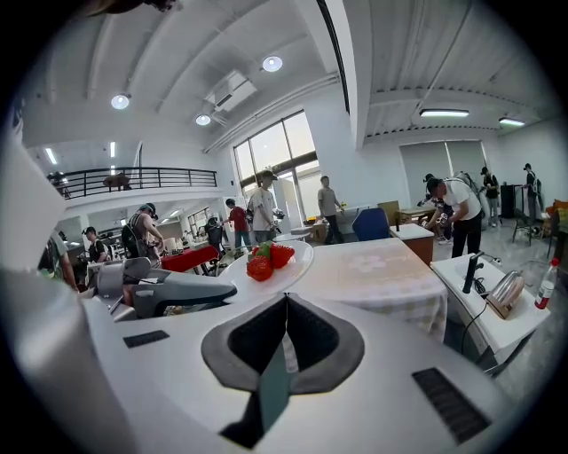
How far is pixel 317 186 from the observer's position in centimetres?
433.7

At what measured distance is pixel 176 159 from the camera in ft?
13.182

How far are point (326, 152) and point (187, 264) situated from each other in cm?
434.4

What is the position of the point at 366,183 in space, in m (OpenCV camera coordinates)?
(2.273, -1.264, 3.382)

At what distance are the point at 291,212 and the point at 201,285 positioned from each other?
3801mm

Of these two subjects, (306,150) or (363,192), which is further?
(306,150)

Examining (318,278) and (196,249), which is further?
(196,249)

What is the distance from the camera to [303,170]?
14.587ft

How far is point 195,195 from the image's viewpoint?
4.708 m

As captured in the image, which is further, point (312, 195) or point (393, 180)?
point (312, 195)

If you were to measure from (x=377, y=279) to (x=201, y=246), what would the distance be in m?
2.023

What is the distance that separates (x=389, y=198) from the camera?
10.364ft

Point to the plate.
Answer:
(293, 263)

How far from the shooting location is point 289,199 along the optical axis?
12.666 feet

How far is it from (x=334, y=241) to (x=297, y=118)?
4455 millimetres

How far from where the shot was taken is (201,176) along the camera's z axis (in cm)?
506.6

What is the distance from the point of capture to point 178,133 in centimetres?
393.3

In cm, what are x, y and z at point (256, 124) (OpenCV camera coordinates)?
(-116.4, -398.6, 437.2)
